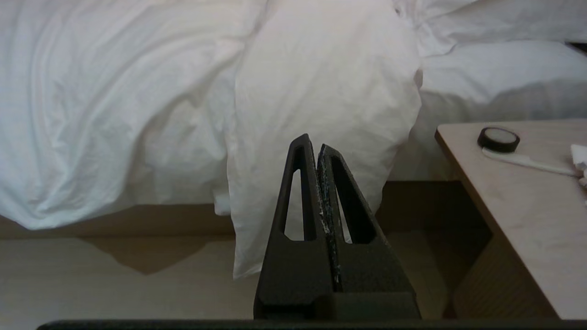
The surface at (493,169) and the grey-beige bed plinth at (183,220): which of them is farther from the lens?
the grey-beige bed plinth at (183,220)
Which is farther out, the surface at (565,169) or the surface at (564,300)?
the surface at (565,169)
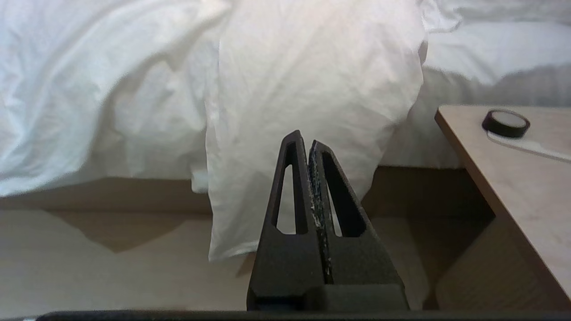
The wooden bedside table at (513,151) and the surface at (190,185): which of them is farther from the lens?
the surface at (190,185)
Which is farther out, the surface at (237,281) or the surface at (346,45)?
the surface at (237,281)
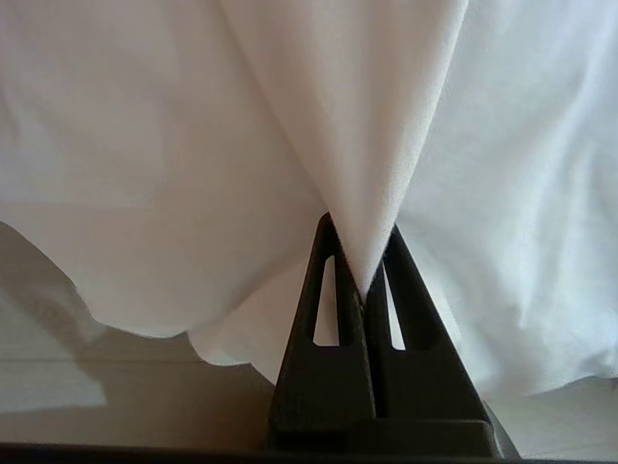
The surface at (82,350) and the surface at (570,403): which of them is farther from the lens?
the surface at (570,403)
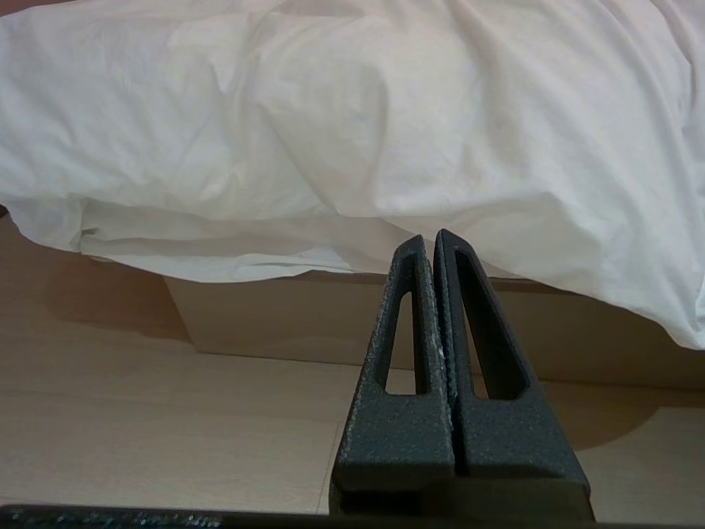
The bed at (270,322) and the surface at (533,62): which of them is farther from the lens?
the bed at (270,322)
